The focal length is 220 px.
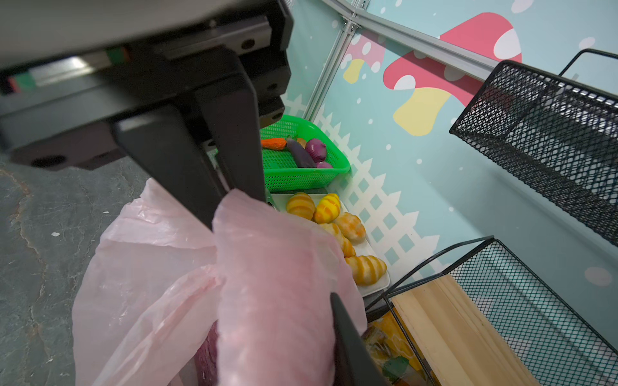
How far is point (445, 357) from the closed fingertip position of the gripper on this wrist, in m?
0.233

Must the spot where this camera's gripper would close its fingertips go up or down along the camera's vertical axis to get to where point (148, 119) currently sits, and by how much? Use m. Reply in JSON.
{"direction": "up", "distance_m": 0.069}

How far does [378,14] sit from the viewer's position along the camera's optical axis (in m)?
0.604

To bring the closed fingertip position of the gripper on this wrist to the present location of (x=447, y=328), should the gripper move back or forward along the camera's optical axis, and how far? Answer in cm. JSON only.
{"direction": "forward", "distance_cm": 16.2}

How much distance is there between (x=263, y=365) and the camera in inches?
2.17

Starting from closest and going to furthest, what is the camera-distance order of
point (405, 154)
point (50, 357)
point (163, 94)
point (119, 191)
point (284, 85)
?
point (163, 94)
point (284, 85)
point (50, 357)
point (119, 191)
point (405, 154)

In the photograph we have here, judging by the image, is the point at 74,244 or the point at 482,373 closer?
the point at 482,373

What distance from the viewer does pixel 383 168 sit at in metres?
0.560

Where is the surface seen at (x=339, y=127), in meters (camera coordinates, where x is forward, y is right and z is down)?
(0.709, 0.116, -0.175)

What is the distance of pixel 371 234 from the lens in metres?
0.573

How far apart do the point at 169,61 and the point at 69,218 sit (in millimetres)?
403

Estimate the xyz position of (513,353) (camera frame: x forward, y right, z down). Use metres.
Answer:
(0.272, 0.264, 0.200)

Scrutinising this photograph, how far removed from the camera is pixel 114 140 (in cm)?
7.4

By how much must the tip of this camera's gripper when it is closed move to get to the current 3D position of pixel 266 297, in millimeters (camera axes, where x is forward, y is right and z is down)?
(-28, -10, -18)

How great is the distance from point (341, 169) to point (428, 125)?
22.2cm

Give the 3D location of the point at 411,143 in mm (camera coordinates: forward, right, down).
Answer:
(501, 250, -88)

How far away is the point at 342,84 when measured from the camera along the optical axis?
0.706 meters

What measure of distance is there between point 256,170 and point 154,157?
0.034m

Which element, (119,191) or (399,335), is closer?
(399,335)

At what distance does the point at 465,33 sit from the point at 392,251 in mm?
452

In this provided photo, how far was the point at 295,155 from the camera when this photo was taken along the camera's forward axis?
64.2cm

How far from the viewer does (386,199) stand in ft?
1.791

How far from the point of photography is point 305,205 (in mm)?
505

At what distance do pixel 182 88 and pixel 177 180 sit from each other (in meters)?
0.029

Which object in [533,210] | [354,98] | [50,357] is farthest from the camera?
[354,98]

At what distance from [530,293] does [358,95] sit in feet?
1.794

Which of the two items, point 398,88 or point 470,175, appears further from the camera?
point 398,88
